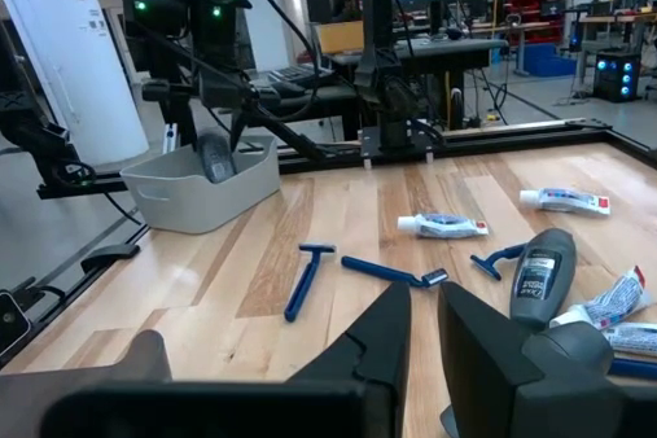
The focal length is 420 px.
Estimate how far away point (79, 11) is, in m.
3.803
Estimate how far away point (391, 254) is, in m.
0.461
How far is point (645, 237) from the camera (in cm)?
43.9
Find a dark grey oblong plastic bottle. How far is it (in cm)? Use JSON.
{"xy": [543, 277], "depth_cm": 33.0}
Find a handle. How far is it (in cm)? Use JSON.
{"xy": [381, 271], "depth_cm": 41.9}
